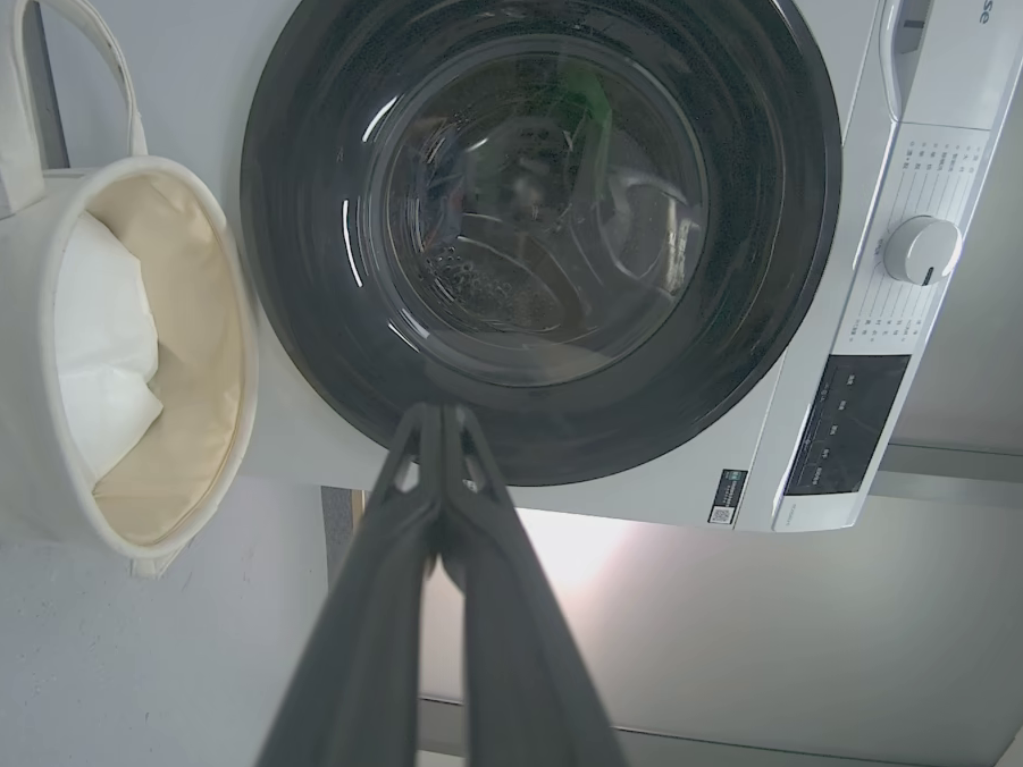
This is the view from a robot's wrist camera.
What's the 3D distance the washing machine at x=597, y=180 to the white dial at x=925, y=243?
around 26.6 cm
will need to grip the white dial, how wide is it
around 5.4 cm
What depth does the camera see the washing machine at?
around 48.7 cm
